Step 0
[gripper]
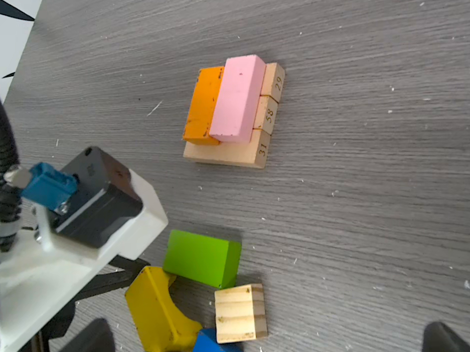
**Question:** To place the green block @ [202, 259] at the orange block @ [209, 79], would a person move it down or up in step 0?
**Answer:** Up.

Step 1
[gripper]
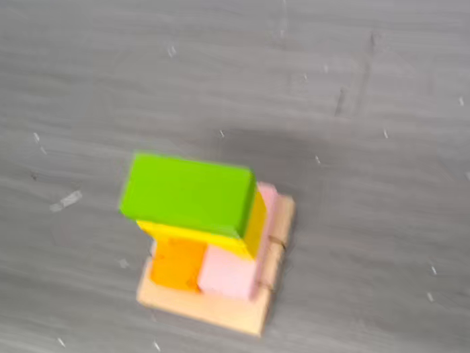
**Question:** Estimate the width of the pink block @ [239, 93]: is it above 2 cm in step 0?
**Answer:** Yes.

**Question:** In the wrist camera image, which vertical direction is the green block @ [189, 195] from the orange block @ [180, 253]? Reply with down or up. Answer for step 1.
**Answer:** Up.

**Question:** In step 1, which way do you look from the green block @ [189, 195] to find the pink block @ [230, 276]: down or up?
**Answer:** Down.

